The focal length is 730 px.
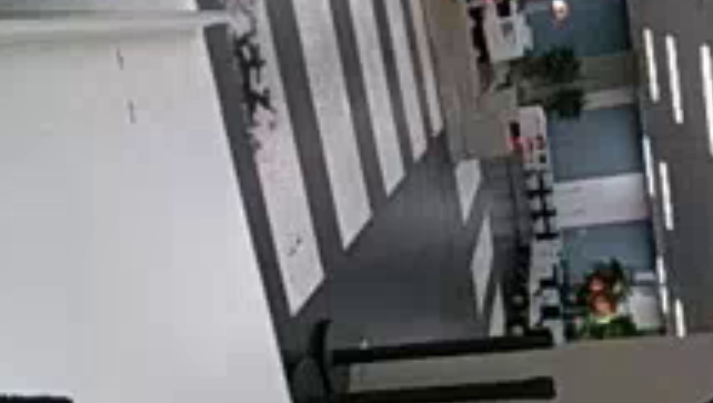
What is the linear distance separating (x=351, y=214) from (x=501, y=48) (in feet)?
19.869

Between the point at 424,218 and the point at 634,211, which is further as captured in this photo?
the point at 634,211

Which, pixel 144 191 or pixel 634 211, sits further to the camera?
pixel 634 211

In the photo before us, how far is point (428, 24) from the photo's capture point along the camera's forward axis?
6.453 m

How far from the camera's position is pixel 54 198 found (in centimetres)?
41.7

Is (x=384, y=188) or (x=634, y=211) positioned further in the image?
(x=634, y=211)

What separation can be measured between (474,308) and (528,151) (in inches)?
275.27

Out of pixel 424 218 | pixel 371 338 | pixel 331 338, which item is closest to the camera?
pixel 331 338

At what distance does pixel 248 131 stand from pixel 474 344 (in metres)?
1.186

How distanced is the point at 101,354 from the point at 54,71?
6.88 inches

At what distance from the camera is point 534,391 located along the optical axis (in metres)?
2.326

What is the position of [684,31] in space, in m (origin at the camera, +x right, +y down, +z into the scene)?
(4.049, -2.106, 8.903)

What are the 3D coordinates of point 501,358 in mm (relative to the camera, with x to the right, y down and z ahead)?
(614, 665, 3092)

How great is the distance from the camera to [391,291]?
4.054 meters

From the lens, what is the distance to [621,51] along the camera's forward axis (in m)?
12.758

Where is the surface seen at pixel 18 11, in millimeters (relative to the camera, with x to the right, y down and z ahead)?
(-196, -110, 413)

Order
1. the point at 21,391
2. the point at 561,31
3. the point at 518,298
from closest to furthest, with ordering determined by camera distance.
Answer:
the point at 21,391 < the point at 518,298 < the point at 561,31

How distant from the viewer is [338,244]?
10.697ft

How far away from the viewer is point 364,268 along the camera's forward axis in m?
3.636

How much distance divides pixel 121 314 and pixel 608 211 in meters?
13.607

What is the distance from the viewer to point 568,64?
13004 mm

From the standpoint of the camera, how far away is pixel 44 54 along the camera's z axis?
0.424 m

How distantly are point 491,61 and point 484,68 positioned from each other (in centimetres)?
28.4
